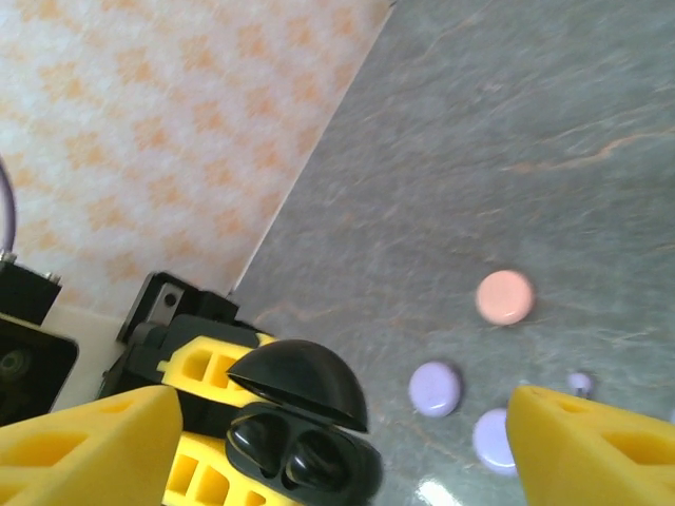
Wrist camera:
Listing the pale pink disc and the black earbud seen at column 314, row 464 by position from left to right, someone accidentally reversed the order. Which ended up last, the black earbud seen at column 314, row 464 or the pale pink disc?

the black earbud

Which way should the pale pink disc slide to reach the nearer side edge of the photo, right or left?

right

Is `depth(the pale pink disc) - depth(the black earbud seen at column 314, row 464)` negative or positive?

positive

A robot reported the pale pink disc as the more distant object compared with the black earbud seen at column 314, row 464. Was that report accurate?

yes

